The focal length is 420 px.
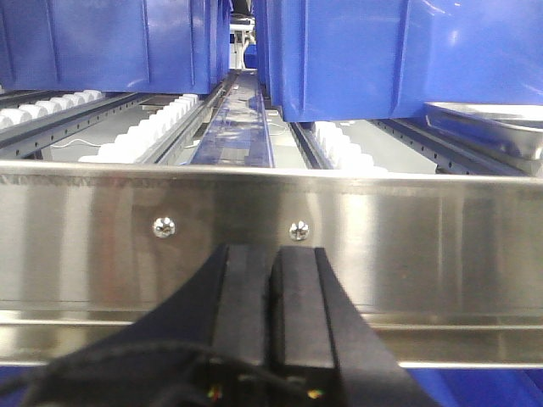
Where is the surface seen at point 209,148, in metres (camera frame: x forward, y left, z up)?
(0.288, 0.036, 0.025)

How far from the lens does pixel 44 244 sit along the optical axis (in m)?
0.191

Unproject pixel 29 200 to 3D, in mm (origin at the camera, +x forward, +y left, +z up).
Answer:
(185, 101, -7)

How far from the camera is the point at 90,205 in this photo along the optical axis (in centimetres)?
18.7

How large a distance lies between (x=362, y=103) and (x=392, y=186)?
0.283 meters

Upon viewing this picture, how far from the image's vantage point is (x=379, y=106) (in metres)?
0.456

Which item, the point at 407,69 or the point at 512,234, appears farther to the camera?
the point at 407,69

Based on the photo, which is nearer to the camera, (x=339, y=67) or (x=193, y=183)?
(x=193, y=183)

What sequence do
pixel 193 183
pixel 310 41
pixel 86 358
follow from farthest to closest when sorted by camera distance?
pixel 310 41, pixel 193 183, pixel 86 358

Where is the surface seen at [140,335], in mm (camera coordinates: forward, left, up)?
(71, 20, -25)

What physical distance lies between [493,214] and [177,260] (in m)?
0.146

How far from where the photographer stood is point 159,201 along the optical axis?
0.614ft

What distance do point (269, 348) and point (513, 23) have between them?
1.544ft

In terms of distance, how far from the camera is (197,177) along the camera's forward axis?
0.186m

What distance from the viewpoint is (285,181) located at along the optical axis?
18.8cm

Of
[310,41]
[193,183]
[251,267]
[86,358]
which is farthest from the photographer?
[310,41]

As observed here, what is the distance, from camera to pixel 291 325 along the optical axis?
0.262ft

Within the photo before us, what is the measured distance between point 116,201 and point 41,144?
11.84 inches

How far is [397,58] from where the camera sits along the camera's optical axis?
43.4 cm

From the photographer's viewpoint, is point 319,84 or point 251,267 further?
point 319,84

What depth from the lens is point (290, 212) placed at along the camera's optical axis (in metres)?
0.192

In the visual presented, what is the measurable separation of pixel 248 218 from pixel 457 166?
0.845 ft

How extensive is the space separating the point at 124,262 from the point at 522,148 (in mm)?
262
